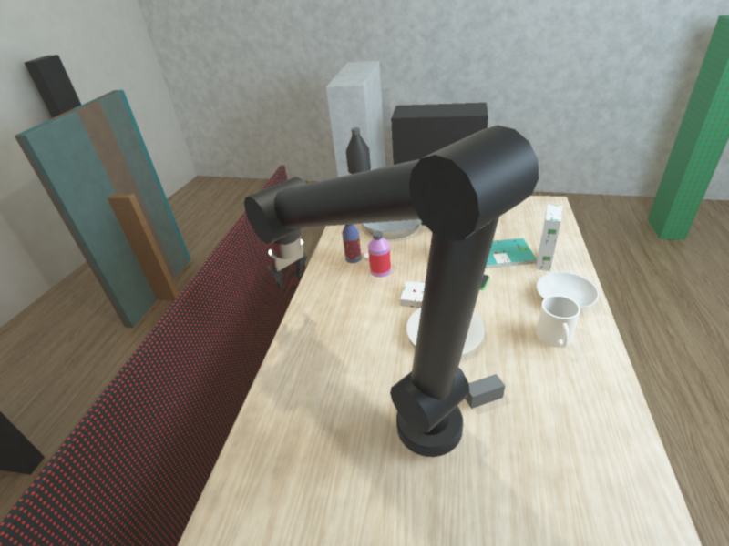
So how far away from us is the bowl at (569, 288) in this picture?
It's about 4.1 feet away.

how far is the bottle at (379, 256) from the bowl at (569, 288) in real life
About 1.8 feet apart.

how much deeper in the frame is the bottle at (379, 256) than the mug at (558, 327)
0.9 feet, approximately.

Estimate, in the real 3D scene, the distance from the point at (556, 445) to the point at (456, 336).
That's roughly 1.3 feet.

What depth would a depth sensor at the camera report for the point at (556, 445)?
2.9 feet, roughly.

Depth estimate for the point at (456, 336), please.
Approximately 2.2 feet.

